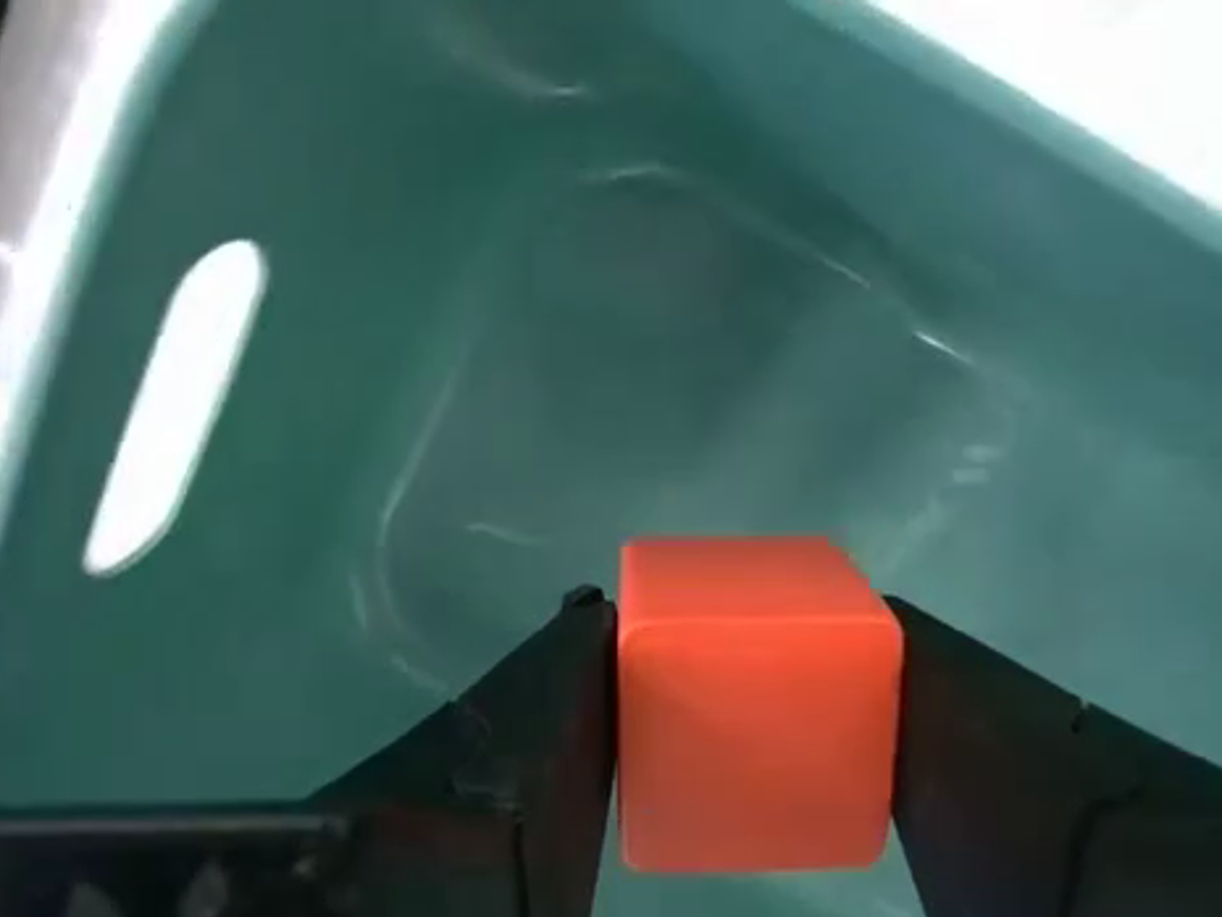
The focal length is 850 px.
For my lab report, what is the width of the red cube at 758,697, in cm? I'd put it at 3 cm.
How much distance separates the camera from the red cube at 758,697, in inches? The depth is 3 in.
